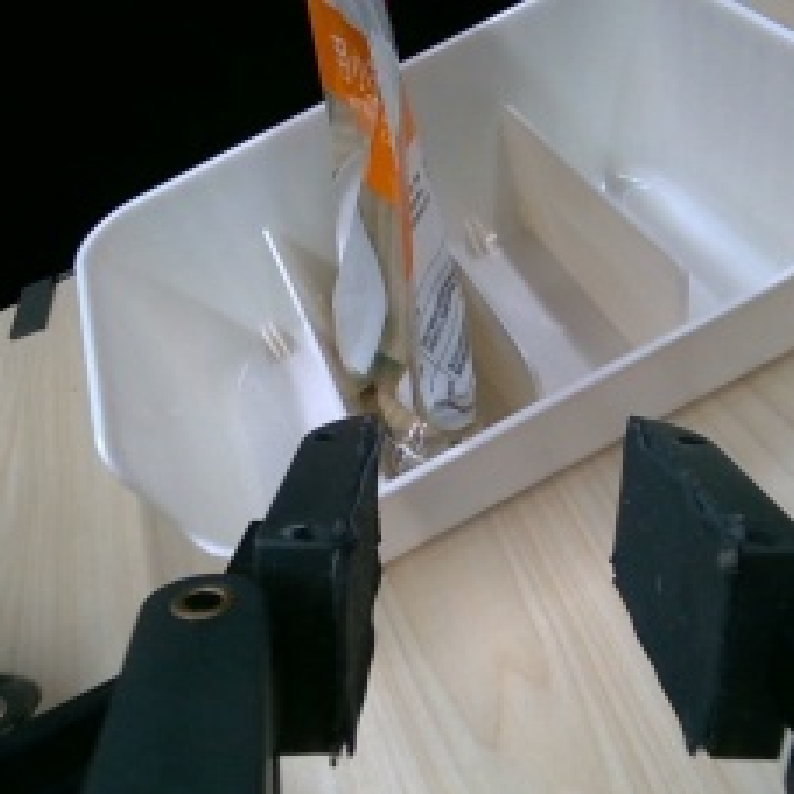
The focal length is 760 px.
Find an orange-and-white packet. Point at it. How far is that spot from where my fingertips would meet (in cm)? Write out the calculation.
Where the fingertips would meet: pixel (485, 463), depth ≈ 11.2 cm
Orange-and-white packet: pixel (403, 344), depth ≈ 22.9 cm
Ahead = object depth - fingertip depth = 22.9 - 11.2 = 11.7 cm
Right of the fingertips ≈ -1.5 cm
Down from the fingertips ≈ -2.9 cm
Straight-line distance = √(ahead² + right² + down²) = √(11.7² + (-1.5)² + (-2.9)²) = 12.1 cm
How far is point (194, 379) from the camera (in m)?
0.31
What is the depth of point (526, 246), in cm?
33.7
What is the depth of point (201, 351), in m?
0.32
